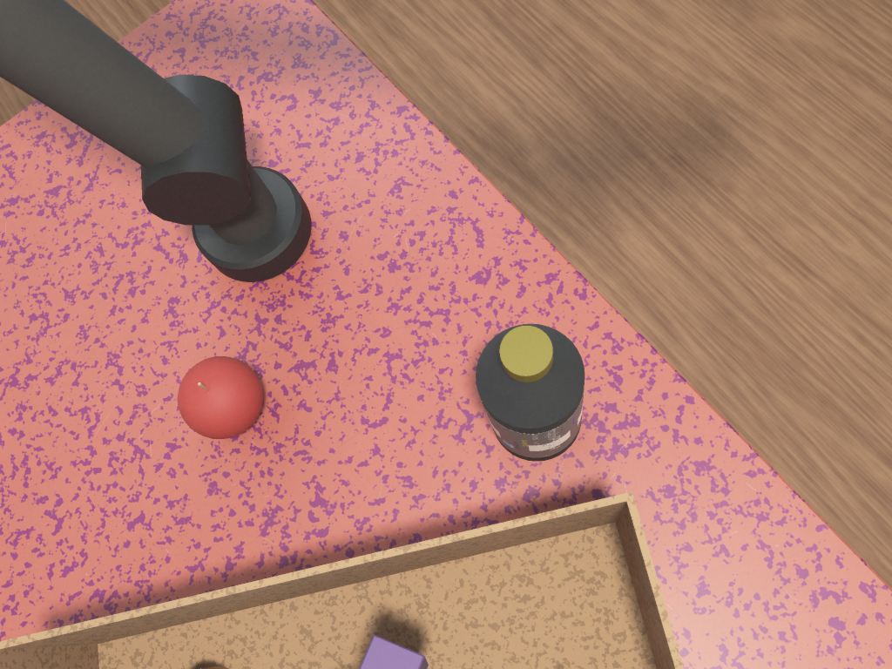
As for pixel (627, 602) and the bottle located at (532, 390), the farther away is pixel (627, 602).
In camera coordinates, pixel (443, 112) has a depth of 151 cm.
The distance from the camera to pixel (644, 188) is 141 cm.
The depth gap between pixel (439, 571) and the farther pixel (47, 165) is 17 cm.
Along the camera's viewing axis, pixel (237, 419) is 60 cm out.
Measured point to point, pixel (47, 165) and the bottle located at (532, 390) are 54 cm apart.
